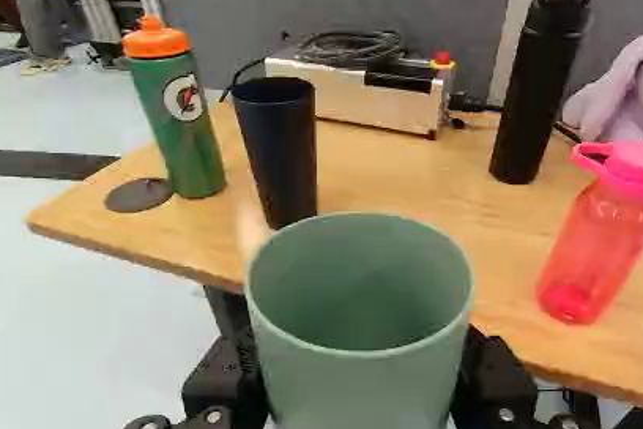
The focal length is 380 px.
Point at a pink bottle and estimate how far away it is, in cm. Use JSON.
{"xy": [604, 243], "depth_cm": 30.5}
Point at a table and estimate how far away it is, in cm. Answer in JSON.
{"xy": [490, 273], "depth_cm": 41.4}
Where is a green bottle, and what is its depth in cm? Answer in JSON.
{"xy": [178, 117], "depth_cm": 43.7}
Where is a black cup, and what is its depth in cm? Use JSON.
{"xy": [278, 147], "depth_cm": 38.4}
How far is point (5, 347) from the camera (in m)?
1.07
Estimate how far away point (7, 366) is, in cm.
102.0
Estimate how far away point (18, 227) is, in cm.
150.2
